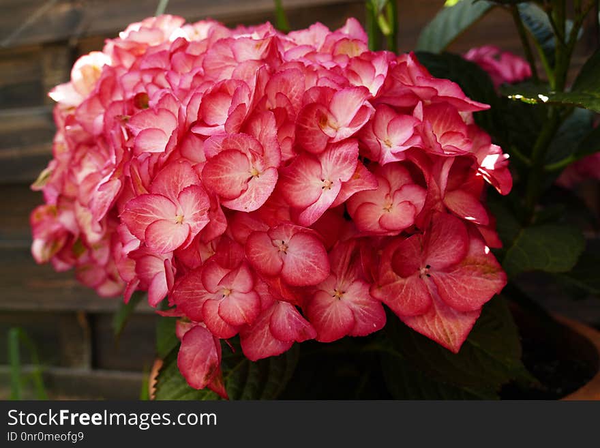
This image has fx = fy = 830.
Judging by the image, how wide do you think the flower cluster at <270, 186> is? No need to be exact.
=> 16 centimetres
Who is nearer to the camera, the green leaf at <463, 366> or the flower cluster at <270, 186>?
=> the flower cluster
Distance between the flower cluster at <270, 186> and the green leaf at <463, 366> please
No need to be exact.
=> 12 centimetres
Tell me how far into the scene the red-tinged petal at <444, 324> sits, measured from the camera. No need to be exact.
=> 30 centimetres
